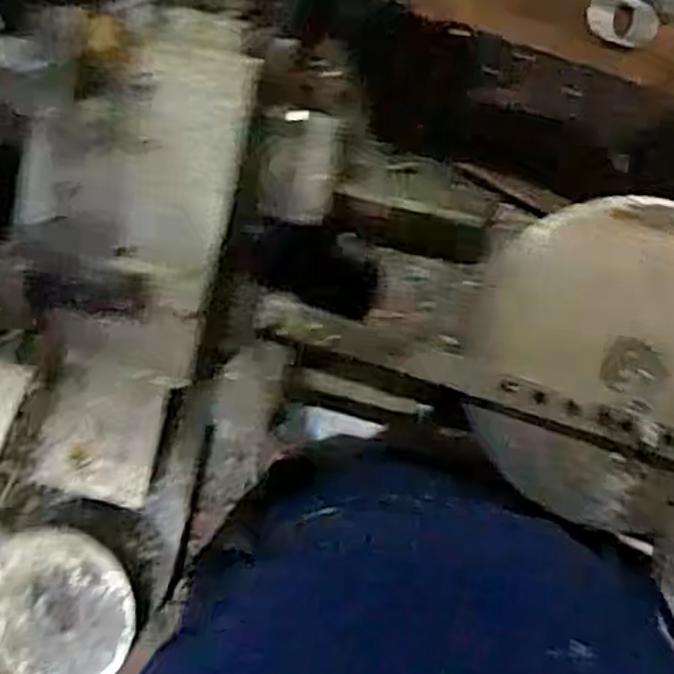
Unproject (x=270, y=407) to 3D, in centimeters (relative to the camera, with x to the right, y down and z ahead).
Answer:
(-4.0, 4.3, 53.3)

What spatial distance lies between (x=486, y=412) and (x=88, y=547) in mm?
250

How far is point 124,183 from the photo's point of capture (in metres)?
0.474

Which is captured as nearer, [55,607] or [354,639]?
[354,639]

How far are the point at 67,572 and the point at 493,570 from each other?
255 mm

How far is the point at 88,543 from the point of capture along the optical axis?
526mm

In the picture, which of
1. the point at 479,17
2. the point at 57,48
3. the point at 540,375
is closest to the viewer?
the point at 57,48

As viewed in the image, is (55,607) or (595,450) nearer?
(595,450)

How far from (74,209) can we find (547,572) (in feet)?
1.083

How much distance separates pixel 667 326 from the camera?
47.3 cm

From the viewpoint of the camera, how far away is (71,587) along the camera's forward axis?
529 mm

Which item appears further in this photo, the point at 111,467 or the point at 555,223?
the point at 111,467

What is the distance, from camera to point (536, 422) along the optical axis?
19.36 inches

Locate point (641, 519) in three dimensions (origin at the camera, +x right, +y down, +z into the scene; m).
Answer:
(0.175, 0.105, 0.480)

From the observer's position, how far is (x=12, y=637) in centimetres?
53.5

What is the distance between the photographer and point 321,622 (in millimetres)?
473

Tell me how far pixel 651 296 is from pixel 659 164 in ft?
0.554

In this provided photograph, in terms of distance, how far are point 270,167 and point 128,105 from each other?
8.7cm

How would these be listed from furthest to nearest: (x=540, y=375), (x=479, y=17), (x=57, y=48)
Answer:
1. (x=479, y=17)
2. (x=540, y=375)
3. (x=57, y=48)

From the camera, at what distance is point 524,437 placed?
49.5cm

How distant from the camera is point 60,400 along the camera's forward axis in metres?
0.522

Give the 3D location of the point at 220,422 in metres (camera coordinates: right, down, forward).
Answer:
(-0.071, 0.053, 0.537)

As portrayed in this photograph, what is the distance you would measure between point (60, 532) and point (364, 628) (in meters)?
0.197
